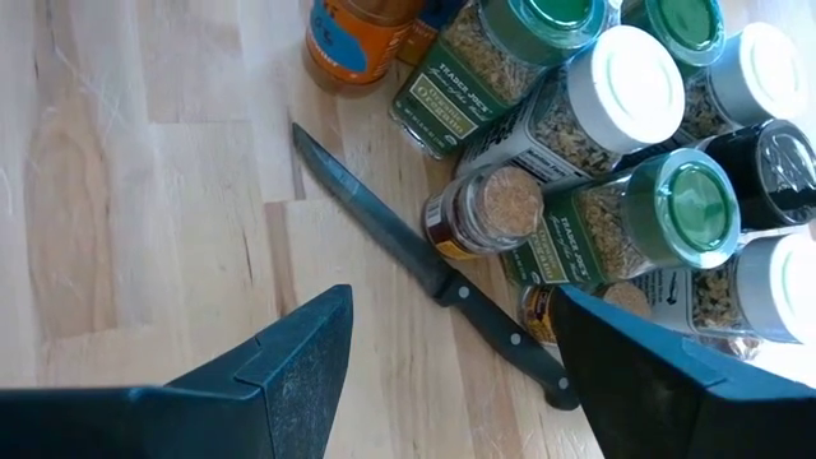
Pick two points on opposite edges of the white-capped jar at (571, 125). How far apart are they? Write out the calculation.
Actual size ≈ 4.3 cm
Edge pixels: (542, 87), (608, 171)
Apparent size = √((608 - 542)² + (171 - 87)²) = 107 px
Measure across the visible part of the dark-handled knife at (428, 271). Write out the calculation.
Actual size ≈ 1.7 cm
Edge pixels: (419, 283), (441, 258)
Apparent size = √((441 - 419)² + (283 - 258)²) = 33 px
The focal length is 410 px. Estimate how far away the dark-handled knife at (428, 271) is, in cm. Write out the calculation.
Distance from the camera = focal length · actual size / apparent size = 410 · 1.7 / 33 = 21.1 cm
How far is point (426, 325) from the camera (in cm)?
21.6
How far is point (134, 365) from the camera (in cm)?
16.9
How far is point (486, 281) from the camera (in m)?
0.233
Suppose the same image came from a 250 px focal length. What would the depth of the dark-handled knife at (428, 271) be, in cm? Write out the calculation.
Distance from the camera = focal length · actual size / apparent size = 250 · 1.7 / 33 = 12.9 cm
